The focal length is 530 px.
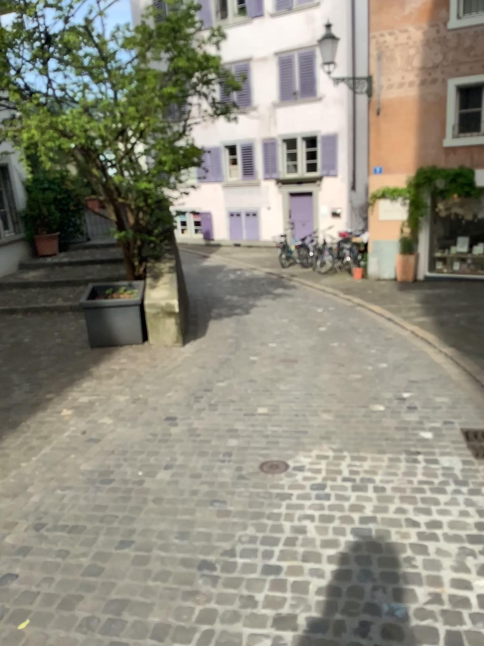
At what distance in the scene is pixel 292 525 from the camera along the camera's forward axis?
260 cm

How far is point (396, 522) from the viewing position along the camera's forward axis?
2.57m

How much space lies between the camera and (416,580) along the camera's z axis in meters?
2.16

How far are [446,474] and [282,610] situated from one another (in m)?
1.40

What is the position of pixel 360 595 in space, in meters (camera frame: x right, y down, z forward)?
(0.47, 1.11, 2.10)

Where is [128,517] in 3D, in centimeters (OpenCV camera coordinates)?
(-58, 105, 274)

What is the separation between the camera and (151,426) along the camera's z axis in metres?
3.94

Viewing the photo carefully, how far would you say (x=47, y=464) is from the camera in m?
3.42

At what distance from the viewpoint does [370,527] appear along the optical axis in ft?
8.33

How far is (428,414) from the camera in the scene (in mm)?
3918

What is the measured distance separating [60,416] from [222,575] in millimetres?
2419

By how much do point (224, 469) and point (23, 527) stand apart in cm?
114

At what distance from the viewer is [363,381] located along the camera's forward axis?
477cm

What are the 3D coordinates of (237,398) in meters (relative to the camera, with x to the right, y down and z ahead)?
(-0.03, 0.70, 4.48)

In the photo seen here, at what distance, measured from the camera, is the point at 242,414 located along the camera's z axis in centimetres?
412

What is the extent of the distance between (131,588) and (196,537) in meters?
0.41

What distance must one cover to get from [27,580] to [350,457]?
6.27ft
